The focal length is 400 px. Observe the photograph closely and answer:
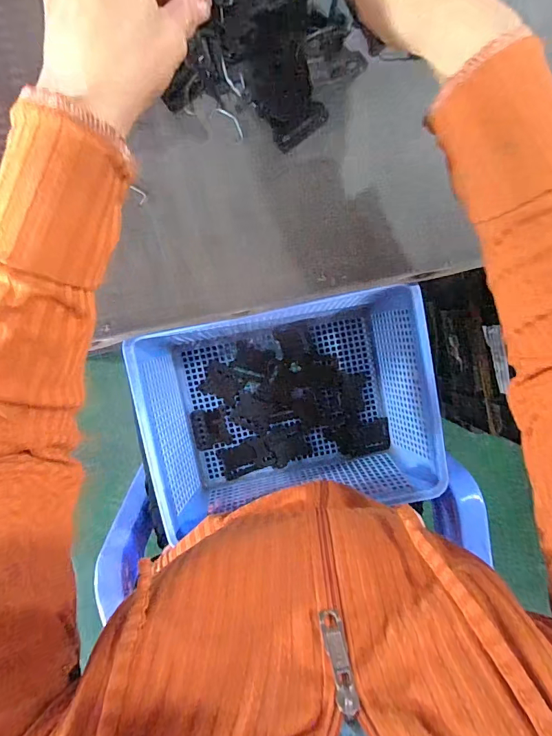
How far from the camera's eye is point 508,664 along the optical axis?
162 millimetres

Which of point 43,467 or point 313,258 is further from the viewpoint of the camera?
point 313,258

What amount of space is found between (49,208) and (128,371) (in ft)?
0.696

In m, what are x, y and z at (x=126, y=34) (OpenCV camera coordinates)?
(-0.072, -0.161, 0.192)

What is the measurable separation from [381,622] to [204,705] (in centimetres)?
8.9

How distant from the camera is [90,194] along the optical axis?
0.664 feet

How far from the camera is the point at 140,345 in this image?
398 mm

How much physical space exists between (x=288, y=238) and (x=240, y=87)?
0.127 meters

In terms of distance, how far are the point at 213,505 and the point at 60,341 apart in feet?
1.008

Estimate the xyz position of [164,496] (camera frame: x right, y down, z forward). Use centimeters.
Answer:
(-11.5, 13.2, 41.0)

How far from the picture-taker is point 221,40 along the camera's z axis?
32.2 centimetres

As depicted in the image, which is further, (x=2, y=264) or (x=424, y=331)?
(x=424, y=331)

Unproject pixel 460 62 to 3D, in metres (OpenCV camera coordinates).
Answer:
(0.100, -0.167, 0.217)

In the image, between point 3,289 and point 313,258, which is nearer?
point 3,289

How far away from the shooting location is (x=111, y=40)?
0.189 meters

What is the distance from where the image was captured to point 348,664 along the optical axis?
17.7 cm

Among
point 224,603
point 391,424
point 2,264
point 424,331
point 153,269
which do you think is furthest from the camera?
point 391,424

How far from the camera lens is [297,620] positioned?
203 mm

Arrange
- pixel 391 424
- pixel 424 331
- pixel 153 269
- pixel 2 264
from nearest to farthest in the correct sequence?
pixel 2 264, pixel 153 269, pixel 424 331, pixel 391 424

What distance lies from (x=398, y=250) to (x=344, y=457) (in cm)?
27.1

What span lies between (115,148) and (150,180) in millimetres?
147

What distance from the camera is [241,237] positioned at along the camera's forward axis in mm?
354

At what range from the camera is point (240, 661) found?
191mm
